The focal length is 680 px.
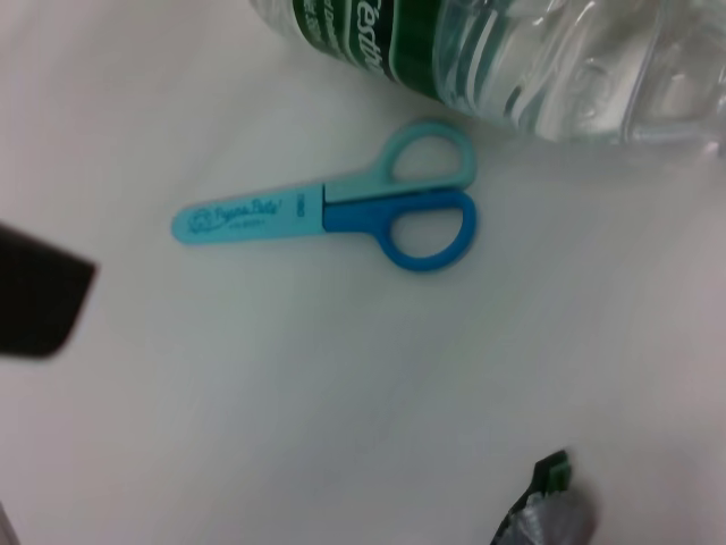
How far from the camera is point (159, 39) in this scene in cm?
29.9

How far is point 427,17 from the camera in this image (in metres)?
0.188

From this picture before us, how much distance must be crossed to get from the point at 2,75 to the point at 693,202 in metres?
0.313

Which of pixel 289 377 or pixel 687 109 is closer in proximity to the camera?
pixel 687 109

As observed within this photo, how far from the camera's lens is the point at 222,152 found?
0.274m

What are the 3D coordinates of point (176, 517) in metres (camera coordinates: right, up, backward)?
(-0.070, -0.088, -0.250)

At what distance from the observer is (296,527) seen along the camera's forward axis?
0.758 ft

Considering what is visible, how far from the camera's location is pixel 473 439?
0.700ft

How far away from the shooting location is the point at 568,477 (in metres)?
0.199

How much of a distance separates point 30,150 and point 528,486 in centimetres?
26.1

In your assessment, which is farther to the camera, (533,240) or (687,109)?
(533,240)

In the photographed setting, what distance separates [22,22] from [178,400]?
0.212m

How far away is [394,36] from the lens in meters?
0.197

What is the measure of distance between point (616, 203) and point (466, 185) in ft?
0.156

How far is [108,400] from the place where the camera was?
10.73 inches

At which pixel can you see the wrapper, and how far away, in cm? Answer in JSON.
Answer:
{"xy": [548, 510], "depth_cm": 18.7}

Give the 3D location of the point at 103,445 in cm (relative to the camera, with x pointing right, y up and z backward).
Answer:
(-10.4, -6.7, -26.9)
